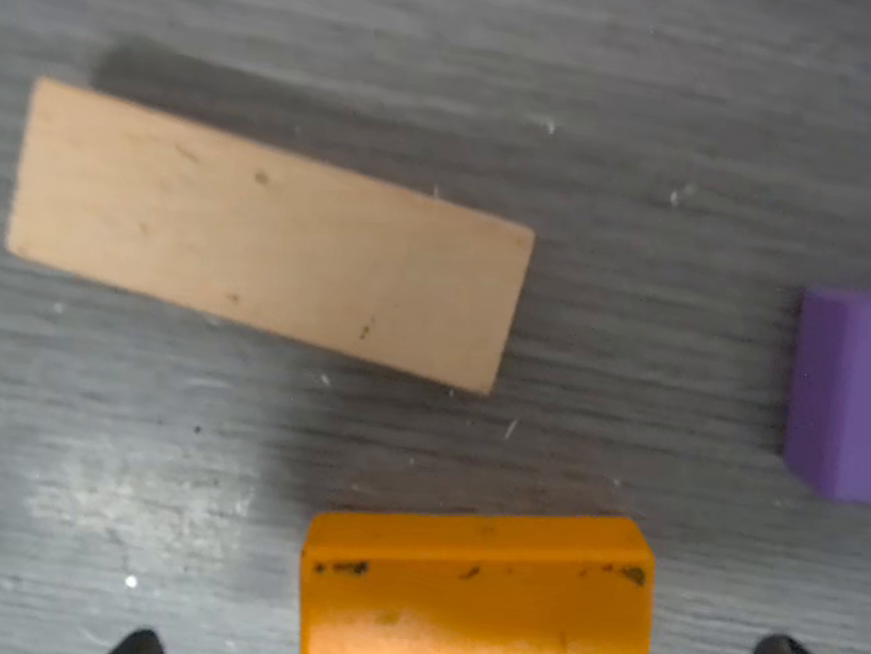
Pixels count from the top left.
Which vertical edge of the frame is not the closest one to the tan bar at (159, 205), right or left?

right

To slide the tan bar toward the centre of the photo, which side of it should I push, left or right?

left

